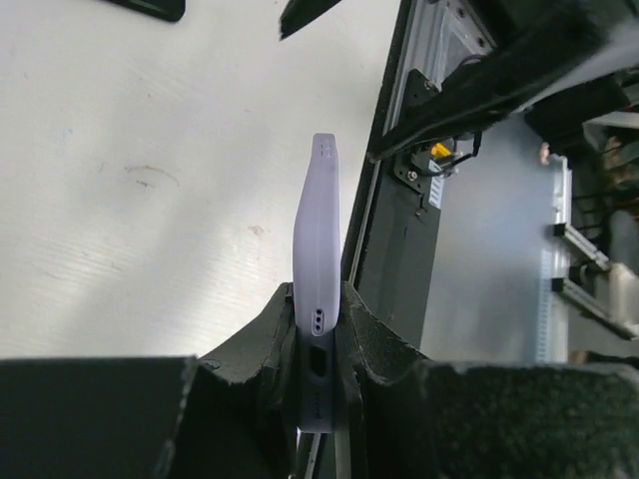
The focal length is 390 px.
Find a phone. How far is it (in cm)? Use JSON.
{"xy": [316, 234], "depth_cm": 10.3}
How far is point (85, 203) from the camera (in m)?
0.320
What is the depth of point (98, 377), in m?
0.033
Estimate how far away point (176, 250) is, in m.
0.358
